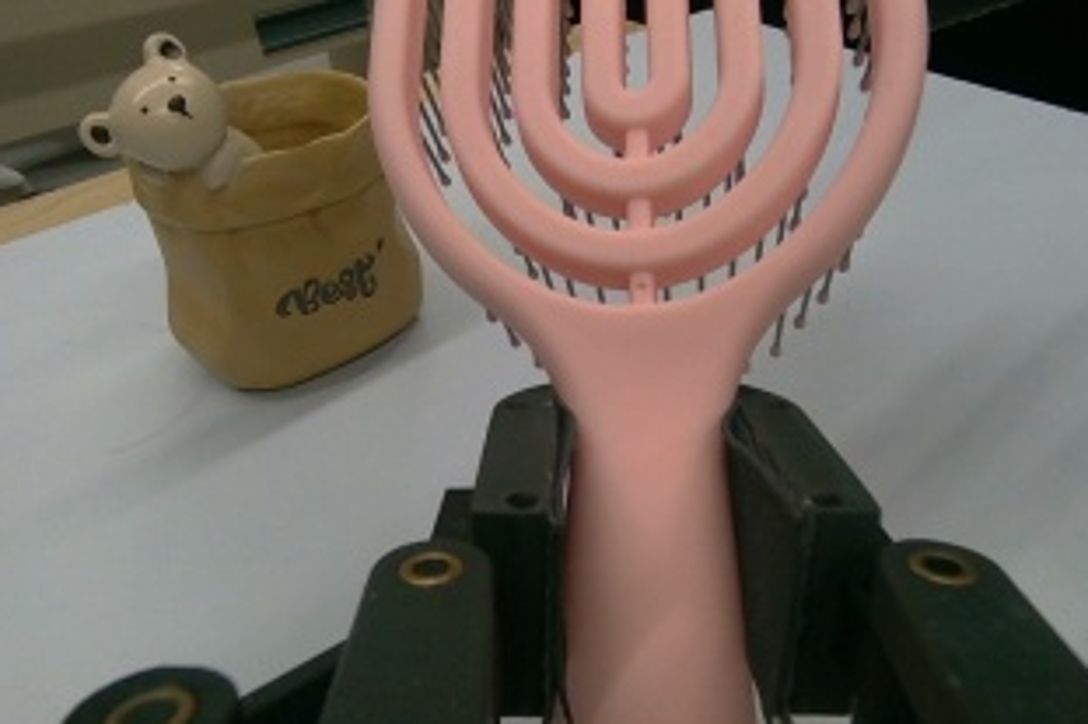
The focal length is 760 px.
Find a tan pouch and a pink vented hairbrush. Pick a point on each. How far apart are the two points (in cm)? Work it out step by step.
Tan pouch: pixel (288, 253), depth: about 22.2 cm
Pink vented hairbrush: pixel (676, 239), depth: about 8.6 cm
Gap in the image plane: about 9.7 cm
Depth gap = 22.2 - 8.6 = 13.6 cm
Distance = sqrt(gap in the image plane^2 + depth gap^2) = sqrt(9.7^2 + 13.6^2) = 16.7 cm
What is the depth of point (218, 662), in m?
0.181
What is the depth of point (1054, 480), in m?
0.210
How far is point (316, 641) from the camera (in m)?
0.184
